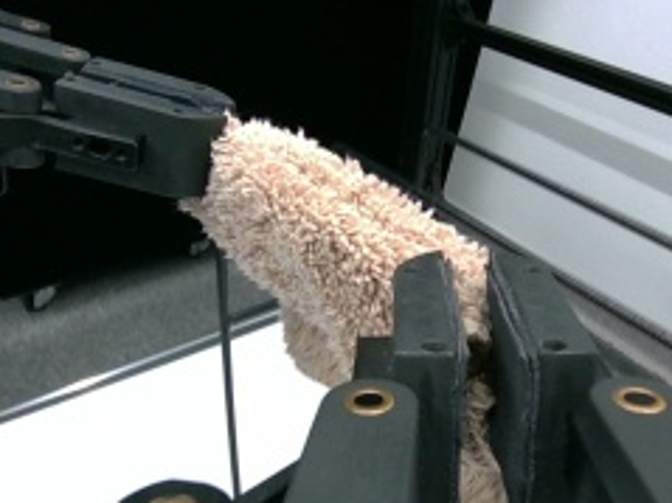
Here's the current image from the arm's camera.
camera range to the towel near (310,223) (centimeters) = 14
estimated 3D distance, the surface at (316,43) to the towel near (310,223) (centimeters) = 134
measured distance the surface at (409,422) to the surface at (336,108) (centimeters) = 150
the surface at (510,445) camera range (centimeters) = 8
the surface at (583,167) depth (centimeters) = 146
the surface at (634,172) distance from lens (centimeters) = 135
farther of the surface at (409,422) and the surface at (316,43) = surface at (316,43)
